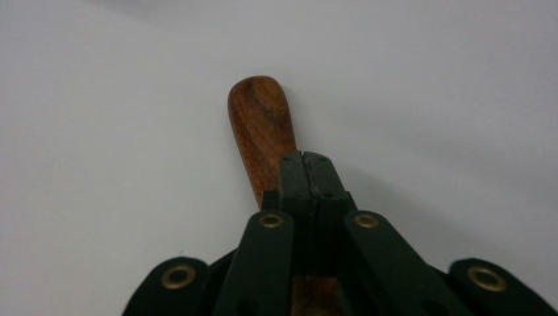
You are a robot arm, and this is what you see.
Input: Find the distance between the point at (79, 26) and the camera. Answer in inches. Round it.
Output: 8 in
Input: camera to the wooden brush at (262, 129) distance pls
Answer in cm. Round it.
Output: 12 cm
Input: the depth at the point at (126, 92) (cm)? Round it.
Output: 17 cm
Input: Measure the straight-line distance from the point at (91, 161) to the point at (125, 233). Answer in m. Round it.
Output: 0.05 m
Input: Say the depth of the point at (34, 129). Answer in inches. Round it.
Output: 7 in
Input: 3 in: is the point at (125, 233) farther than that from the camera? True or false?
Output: true
